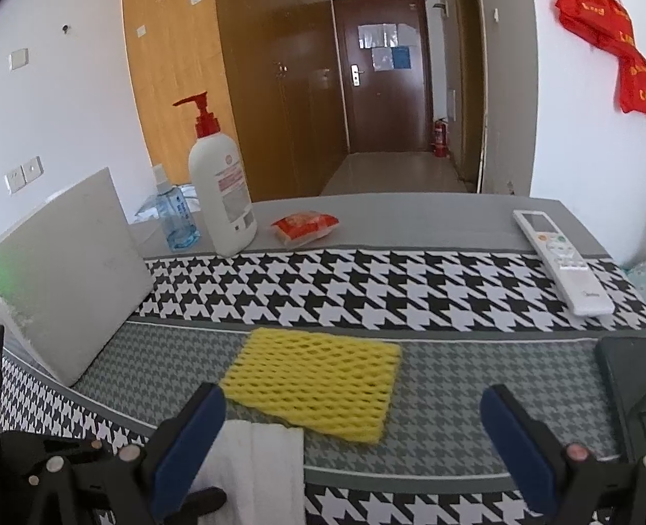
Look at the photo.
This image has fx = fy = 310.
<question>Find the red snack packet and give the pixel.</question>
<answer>(305, 225)</answer>
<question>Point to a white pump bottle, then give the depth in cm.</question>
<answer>(221, 194), 33.7cm</answer>
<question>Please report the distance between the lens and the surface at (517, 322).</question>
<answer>About 21.2cm</answer>
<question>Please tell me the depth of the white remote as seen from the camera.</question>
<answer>About 23.6cm</answer>
